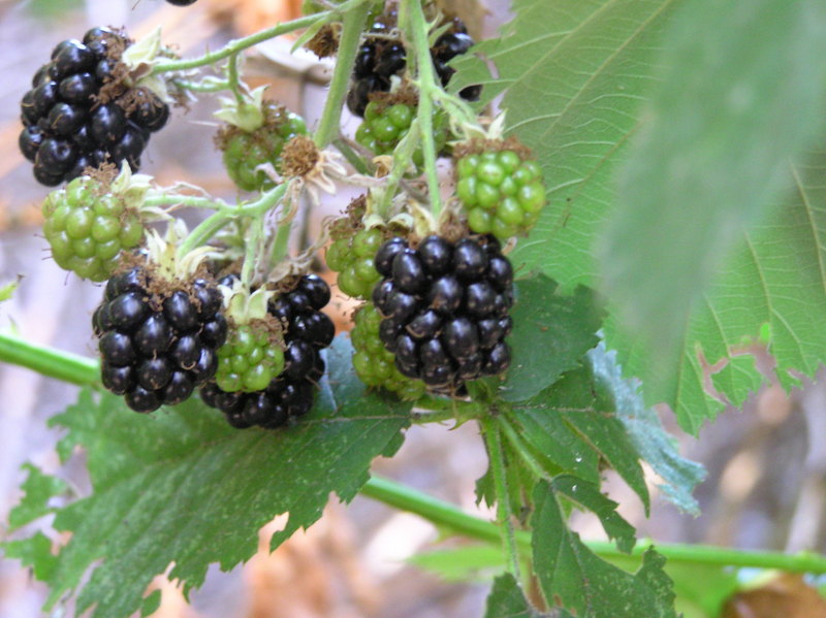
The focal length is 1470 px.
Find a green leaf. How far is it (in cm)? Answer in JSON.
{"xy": [647, 432], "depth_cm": 22.3}
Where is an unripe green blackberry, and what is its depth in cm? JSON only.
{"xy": [93, 224], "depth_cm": 18.0}
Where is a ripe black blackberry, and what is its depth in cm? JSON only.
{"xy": [87, 110], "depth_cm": 19.3}
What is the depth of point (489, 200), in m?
0.160
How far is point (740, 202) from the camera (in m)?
0.106
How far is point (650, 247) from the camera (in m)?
0.107
